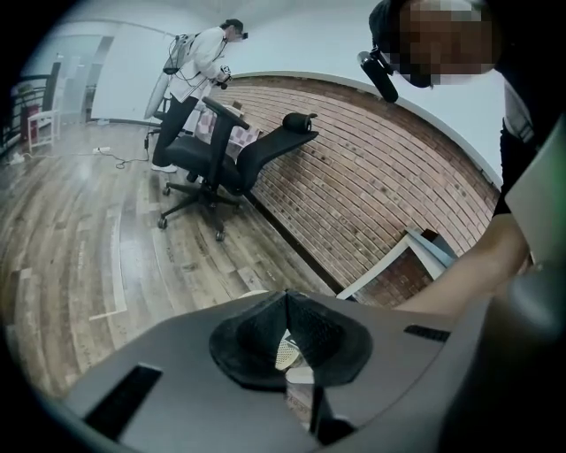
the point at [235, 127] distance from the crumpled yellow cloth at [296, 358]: can't see any crumpled yellow cloth
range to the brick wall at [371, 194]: 806 mm
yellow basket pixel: no yellow basket visible
